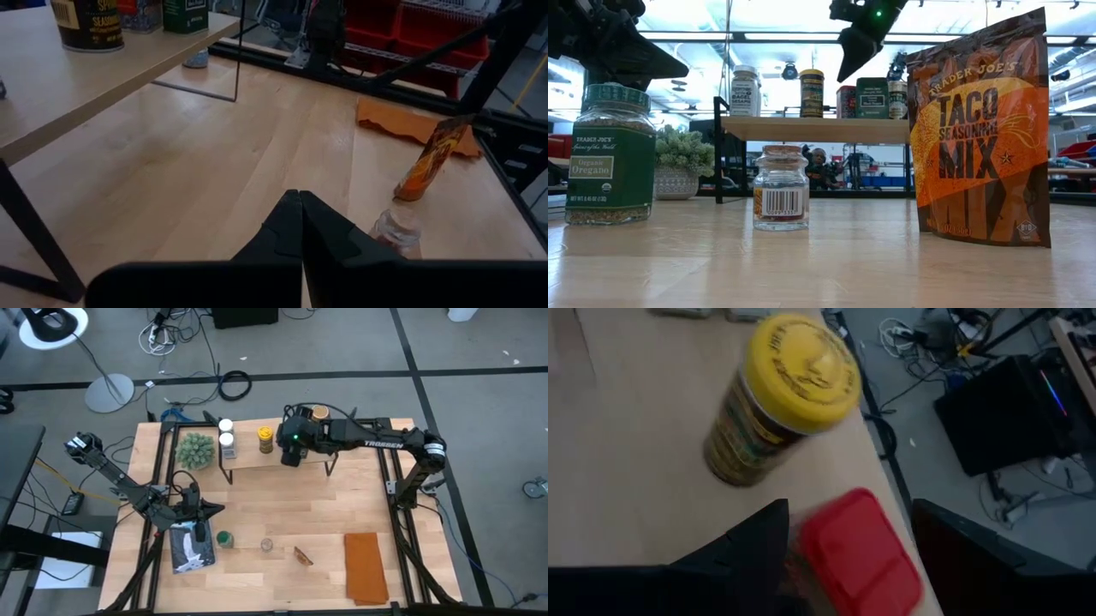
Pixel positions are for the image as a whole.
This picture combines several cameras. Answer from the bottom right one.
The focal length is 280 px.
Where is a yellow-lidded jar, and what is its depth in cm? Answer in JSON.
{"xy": [791, 385], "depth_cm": 9.9}
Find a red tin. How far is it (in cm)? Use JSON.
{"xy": [860, 552], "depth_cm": 12.4}
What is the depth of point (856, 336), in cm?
180.2
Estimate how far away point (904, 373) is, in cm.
193.9
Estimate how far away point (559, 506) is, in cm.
24.6
